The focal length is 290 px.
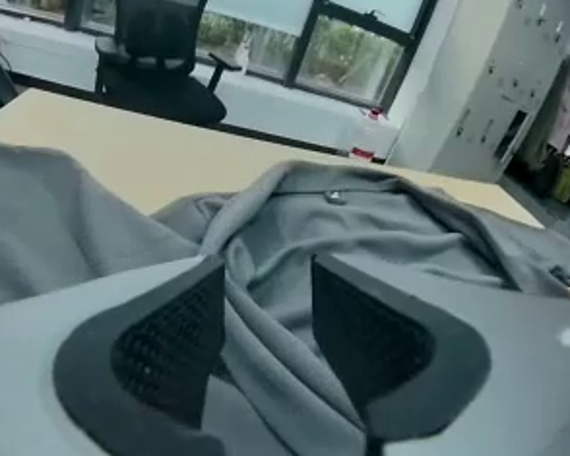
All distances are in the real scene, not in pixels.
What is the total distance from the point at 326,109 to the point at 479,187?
149.1 centimetres

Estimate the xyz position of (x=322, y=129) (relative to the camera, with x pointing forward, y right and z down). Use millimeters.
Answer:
(2010, 281, -691)

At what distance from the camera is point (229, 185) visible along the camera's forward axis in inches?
12.81

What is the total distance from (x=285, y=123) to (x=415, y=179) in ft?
5.12

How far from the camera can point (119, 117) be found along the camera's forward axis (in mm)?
338

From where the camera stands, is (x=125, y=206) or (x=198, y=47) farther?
(x=198, y=47)

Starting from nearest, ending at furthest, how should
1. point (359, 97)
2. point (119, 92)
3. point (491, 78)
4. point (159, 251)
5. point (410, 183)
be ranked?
point (159, 251) → point (410, 183) → point (119, 92) → point (491, 78) → point (359, 97)

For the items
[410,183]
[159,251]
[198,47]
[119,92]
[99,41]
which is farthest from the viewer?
[198,47]

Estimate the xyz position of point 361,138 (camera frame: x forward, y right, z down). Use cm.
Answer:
(192.7, 53.7, -58.6)

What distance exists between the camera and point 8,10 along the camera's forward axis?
1.15 m

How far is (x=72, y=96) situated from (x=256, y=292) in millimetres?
1991

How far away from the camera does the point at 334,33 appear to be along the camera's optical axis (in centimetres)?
179.0

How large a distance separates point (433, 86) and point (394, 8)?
2.207 feet

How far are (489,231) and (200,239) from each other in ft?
1.20

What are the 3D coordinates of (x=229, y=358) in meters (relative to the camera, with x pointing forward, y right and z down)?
(0.174, -0.030, 0.076)

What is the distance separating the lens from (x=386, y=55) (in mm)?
1994

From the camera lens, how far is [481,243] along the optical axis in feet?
1.25

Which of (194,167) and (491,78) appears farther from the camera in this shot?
(491,78)

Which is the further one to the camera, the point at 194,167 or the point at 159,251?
the point at 194,167

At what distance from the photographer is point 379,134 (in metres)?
2.07

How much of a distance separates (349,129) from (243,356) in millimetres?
2014

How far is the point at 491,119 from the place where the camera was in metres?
1.69

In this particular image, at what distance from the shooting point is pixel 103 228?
0.20 meters
